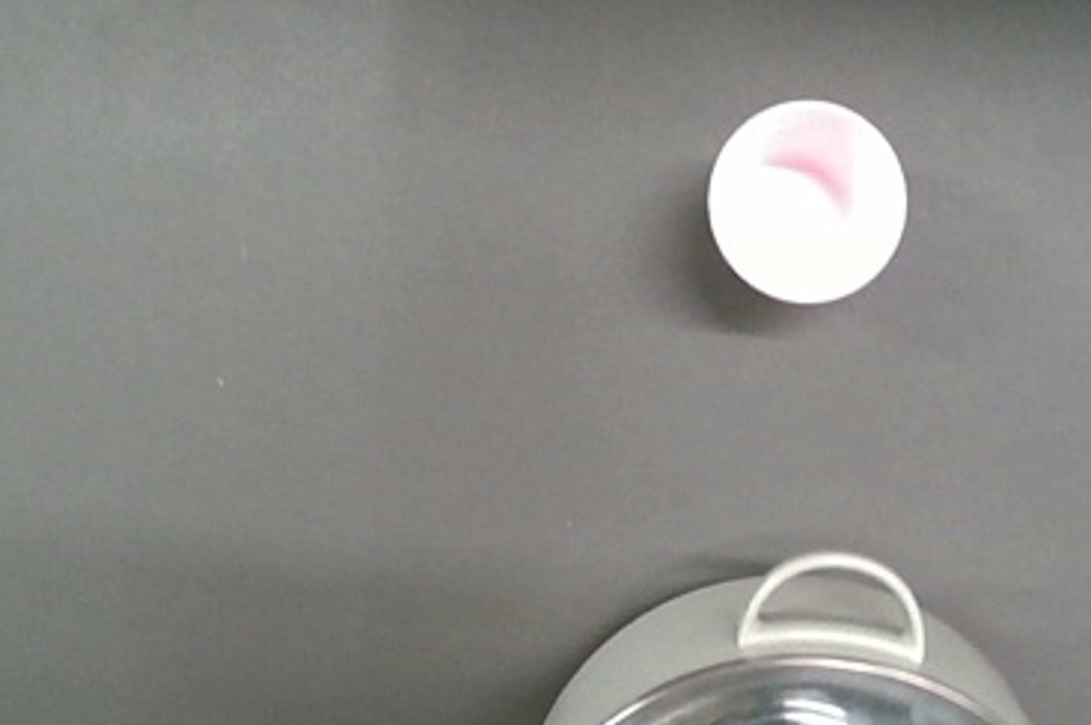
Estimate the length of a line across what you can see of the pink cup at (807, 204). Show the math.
Physical size ~ 8.1 cm
Endpoints: (807, 102), (807, 304)
Apparent size = 304 - 102 = 202 px
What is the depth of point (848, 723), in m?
0.549
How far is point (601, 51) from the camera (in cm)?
52.0
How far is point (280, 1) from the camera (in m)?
0.519
